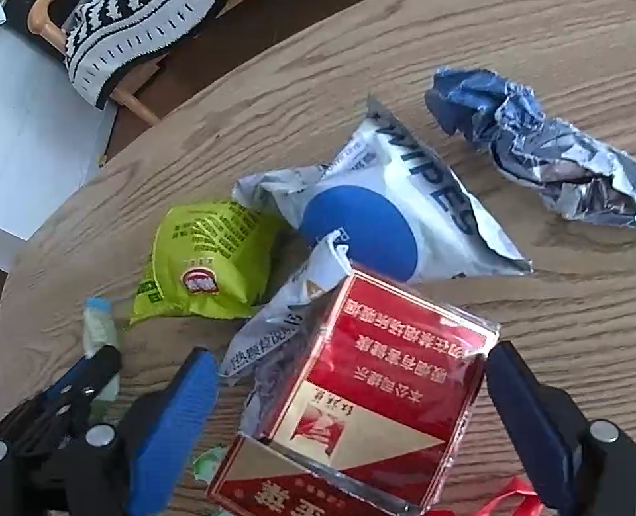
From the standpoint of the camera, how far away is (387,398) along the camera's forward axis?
10.8 cm

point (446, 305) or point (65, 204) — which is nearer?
point (446, 305)

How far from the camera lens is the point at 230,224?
0.568 ft

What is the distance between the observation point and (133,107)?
110.0 centimetres

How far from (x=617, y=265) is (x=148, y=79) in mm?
1793

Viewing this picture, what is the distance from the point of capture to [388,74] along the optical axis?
21.1 centimetres

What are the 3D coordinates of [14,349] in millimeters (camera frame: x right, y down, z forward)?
(-390, 118, 403)

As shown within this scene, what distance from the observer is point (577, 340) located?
12.1 centimetres

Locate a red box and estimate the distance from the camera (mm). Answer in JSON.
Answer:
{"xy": [352, 409], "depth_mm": 108}

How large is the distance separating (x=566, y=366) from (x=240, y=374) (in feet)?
0.425

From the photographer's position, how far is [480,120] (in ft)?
0.434

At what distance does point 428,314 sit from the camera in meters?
0.116

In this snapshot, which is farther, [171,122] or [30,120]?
[30,120]

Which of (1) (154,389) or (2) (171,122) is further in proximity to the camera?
(2) (171,122)

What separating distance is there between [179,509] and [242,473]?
131 millimetres

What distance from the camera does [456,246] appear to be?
124 mm

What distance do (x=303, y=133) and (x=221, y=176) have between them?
6.4cm

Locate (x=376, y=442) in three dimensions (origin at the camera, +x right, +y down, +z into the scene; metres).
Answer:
(0.015, 0.051, 0.104)
